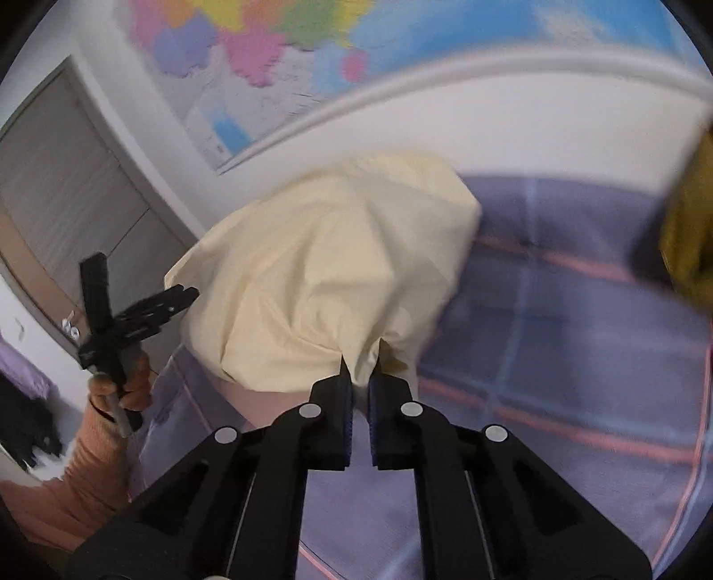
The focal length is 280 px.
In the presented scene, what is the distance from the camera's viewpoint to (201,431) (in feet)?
0.73

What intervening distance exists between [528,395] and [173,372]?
1.297 ft

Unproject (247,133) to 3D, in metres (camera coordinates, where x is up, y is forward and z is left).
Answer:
(0.227, 0.329, 0.153)

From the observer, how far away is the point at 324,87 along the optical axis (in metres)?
0.20

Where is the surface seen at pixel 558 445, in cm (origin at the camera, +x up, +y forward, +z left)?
(-6.6, 7.9, -8.8)

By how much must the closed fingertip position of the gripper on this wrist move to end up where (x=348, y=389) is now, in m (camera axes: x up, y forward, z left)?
(0.002, -0.038, 0.003)

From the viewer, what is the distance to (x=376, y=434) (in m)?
0.07

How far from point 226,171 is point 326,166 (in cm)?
32.7

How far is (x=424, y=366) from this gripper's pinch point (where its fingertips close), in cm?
4.9

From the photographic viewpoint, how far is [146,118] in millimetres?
493

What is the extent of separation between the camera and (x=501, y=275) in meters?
0.16

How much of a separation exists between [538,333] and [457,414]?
0.215 ft

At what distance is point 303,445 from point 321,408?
0.01m

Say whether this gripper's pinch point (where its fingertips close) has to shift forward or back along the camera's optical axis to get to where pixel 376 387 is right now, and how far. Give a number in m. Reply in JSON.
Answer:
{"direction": "back", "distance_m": 0.040}

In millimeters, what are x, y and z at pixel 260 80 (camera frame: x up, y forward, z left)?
(241, 235, 106)

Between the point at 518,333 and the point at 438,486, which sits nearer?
the point at 438,486

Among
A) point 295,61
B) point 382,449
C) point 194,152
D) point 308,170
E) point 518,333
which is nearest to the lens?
point 382,449

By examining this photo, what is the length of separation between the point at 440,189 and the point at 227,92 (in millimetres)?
340

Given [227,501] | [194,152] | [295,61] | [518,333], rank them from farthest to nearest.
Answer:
[194,152], [295,61], [518,333], [227,501]

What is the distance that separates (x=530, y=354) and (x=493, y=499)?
101 millimetres

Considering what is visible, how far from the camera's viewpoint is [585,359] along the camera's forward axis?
0.333 ft

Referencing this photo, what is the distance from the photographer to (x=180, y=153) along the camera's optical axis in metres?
0.57

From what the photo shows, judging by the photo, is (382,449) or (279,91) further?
(279,91)

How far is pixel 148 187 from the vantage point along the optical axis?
90.1 cm

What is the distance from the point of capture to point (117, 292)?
0.89 metres

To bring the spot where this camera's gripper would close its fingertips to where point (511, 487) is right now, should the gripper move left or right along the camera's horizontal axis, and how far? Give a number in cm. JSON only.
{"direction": "right", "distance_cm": 3.5}

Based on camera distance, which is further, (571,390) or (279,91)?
(279,91)
